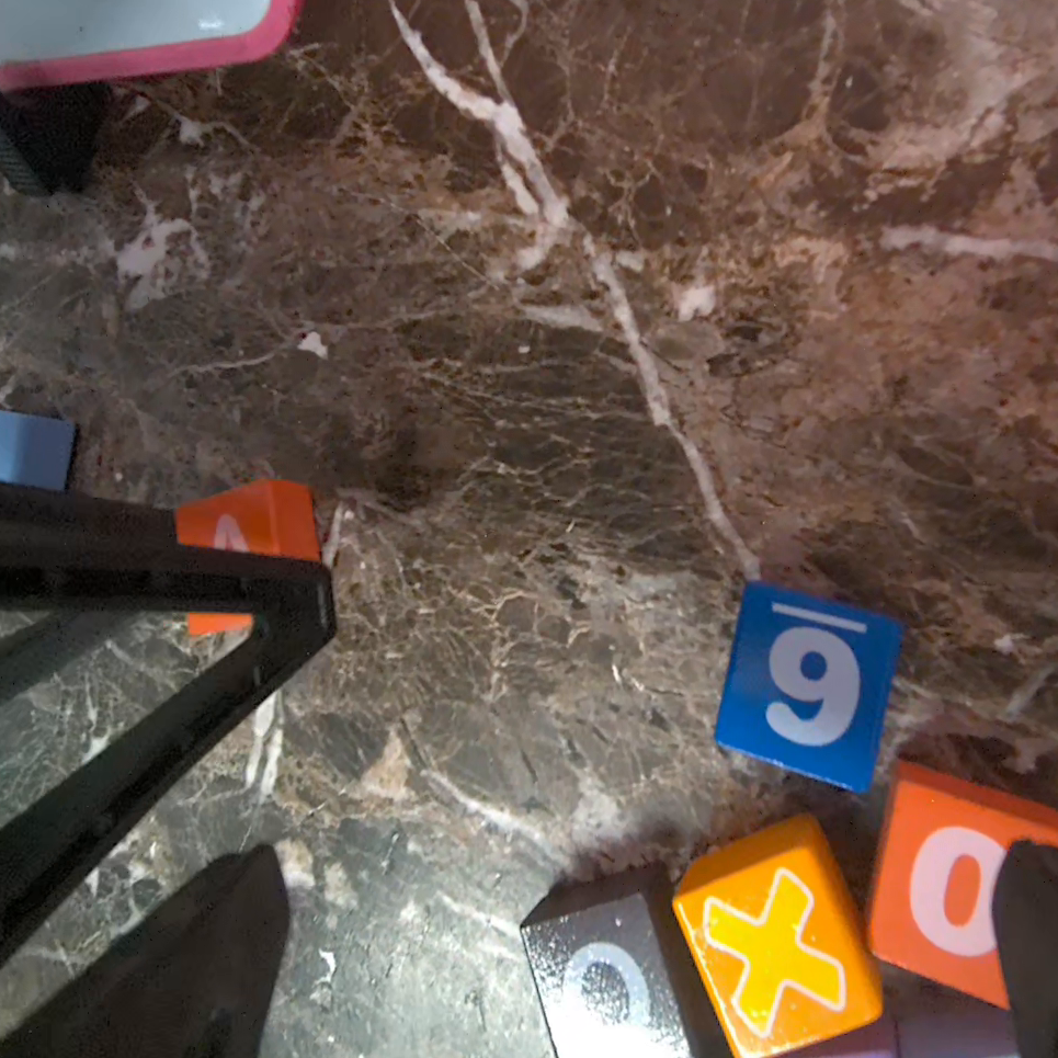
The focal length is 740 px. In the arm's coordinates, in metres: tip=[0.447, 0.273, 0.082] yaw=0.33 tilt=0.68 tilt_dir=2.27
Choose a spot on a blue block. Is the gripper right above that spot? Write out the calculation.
Blue block: pixel (816, 653)
Spot straight below the gripper: (713, 782)
Gap right in the image ≈ 0.022 m
Gap up in the image ≈ 0.026 m
Image right, in the arm's axes = (cos(yaw), sin(yaw)) = (cos(0.33), sin(0.33)) = (0.946, 0.324)
Image up, in the arm's axes = (-sin(yaw), cos(yaw)) = (-0.324, 0.946)
Move = gap right * image right + gap up * image up = 0.022 * (0.946, 0.324) + 0.026 * (-0.324, 0.946) = (0.012, 0.032) m
New position = tip + move = (0.447, 0.273) + (0.012, 0.032) = (0.459, 0.305) m
Distance to move = sqrt(0.012^2 + 0.032^2) = 0.034 m
Lined up (within 0.02 m)? 0.034 >= 0.02, so no
